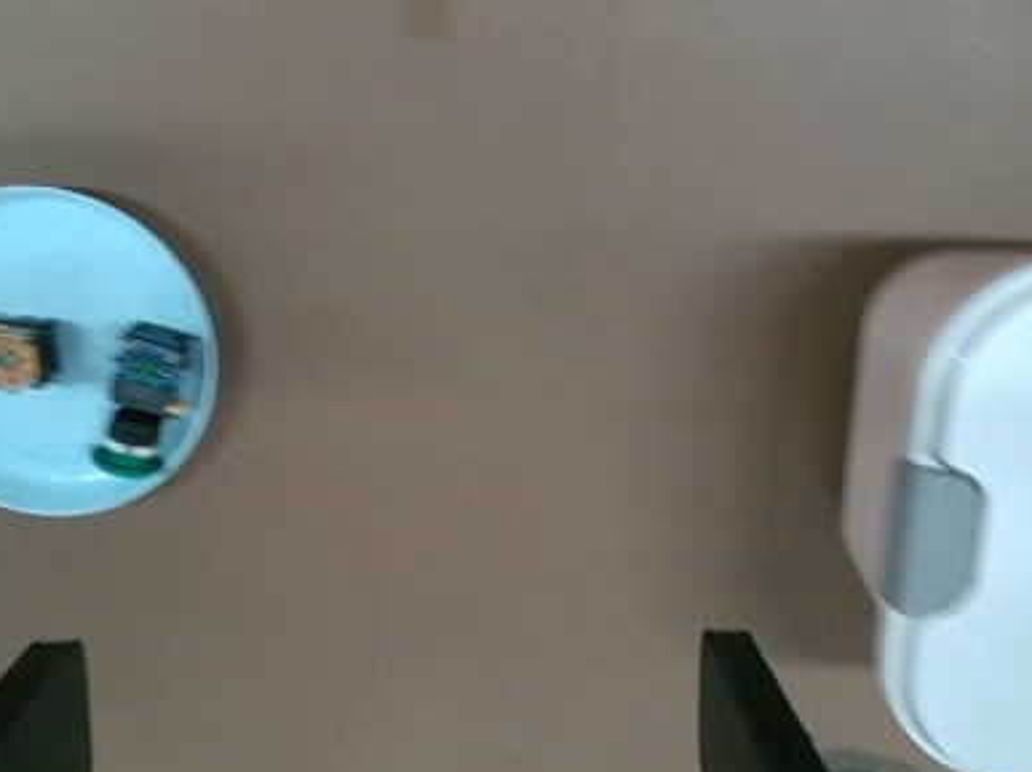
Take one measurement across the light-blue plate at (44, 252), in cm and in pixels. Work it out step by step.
Physical size ≈ 18.3 cm
Edges: (42, 188), (42, 514)
Size in pixels = 514 − 188 = 326 px
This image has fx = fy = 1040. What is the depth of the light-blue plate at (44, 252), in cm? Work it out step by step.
Distance = focal length × physical size ÷ size in pixels = 1040 × 18.3 ÷ 326 = 58.4 cm
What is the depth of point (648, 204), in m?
0.55
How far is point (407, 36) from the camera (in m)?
0.54
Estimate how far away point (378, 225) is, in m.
0.56
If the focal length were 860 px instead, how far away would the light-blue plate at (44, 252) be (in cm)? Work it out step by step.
Distance = focal length × physical size ÷ size in pixels = 860 × 18.3 ÷ 326 = 48.3 cm
